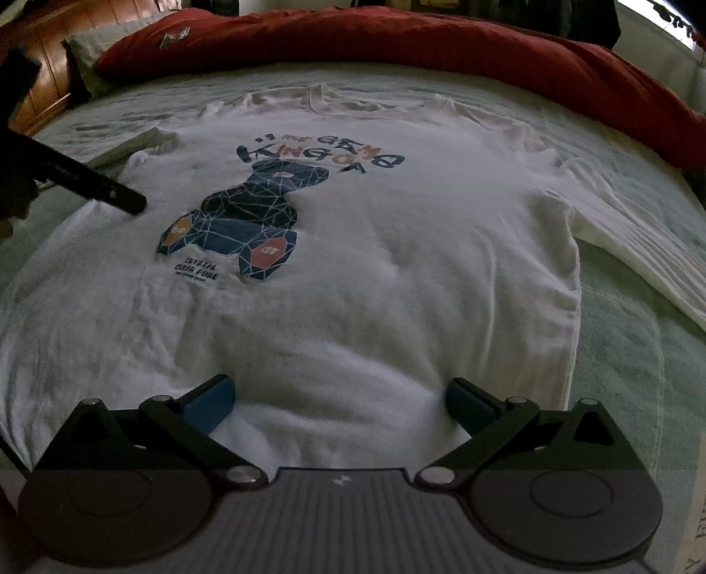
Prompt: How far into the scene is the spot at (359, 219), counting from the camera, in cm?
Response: Somewhere near 20 centimeters.

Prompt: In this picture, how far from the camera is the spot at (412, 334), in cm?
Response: The camera is 15 centimeters from the spot at (412, 334).

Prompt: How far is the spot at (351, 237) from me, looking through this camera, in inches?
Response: Approximately 7 inches.

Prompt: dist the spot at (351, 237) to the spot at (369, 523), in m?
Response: That's roughly 0.16 meters.

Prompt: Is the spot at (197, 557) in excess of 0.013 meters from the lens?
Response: Yep.

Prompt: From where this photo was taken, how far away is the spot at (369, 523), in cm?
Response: Maybe 4 centimeters.

